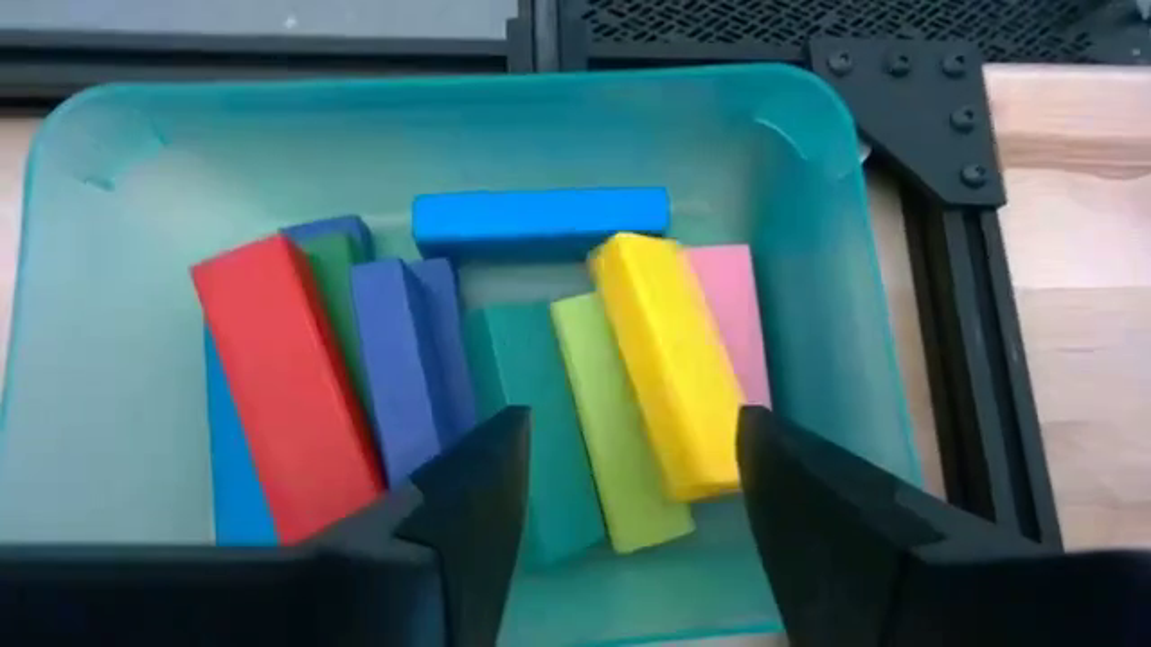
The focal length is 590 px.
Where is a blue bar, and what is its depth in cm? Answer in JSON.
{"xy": [542, 216], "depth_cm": 16.9}
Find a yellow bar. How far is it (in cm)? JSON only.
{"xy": [669, 362], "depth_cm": 15.6}
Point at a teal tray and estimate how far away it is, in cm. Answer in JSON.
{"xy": [108, 414], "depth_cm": 13.7}
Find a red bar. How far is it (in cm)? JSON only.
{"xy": [285, 385], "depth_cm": 13.9}
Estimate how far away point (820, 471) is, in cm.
7.7
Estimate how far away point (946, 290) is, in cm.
18.8
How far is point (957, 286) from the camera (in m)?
0.186
